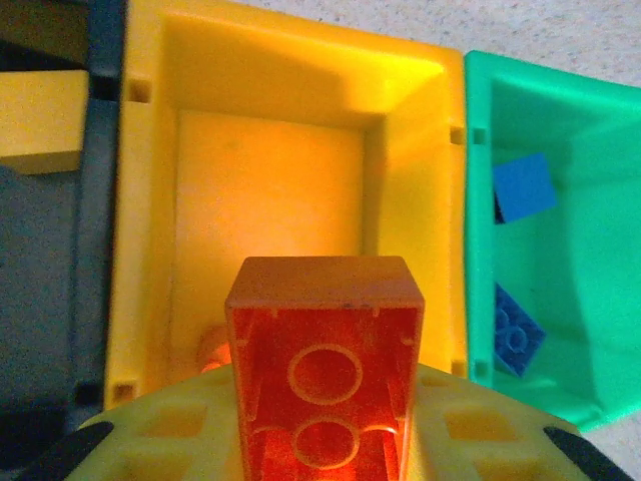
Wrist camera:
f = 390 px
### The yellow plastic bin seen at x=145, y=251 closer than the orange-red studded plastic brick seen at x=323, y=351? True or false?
false

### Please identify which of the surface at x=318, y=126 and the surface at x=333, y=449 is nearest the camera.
the surface at x=333, y=449

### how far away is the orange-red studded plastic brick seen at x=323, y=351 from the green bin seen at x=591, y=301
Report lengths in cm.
20.5 centimetres

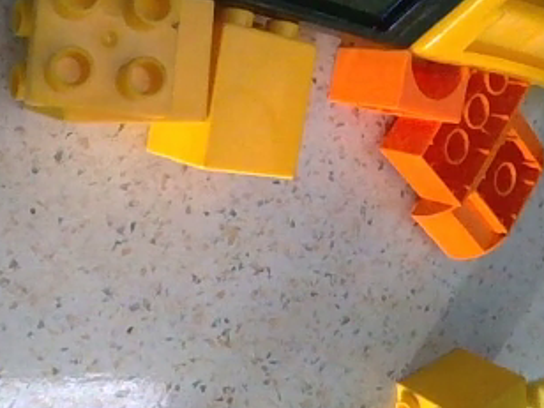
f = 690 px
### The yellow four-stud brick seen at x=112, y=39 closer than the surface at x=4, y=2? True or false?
true

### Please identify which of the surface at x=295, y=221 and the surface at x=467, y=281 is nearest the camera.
the surface at x=295, y=221

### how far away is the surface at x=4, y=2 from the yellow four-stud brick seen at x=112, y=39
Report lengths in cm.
4.3 centimetres

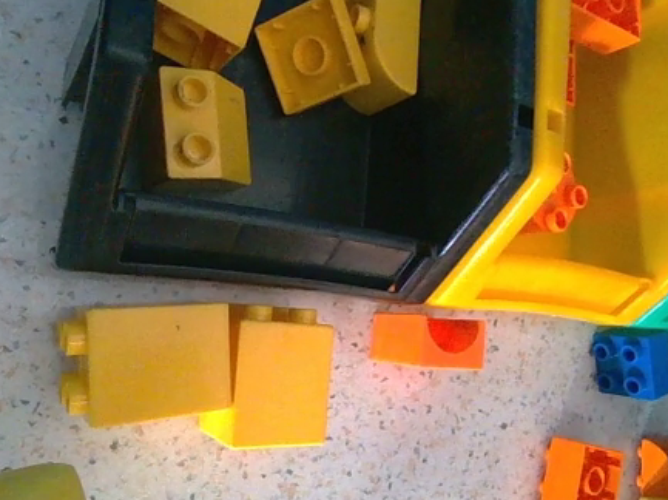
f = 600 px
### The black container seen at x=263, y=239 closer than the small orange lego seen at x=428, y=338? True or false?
true

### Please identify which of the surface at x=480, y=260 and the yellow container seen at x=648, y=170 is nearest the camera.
the surface at x=480, y=260

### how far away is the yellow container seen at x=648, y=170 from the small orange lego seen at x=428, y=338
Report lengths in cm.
13.6 centimetres

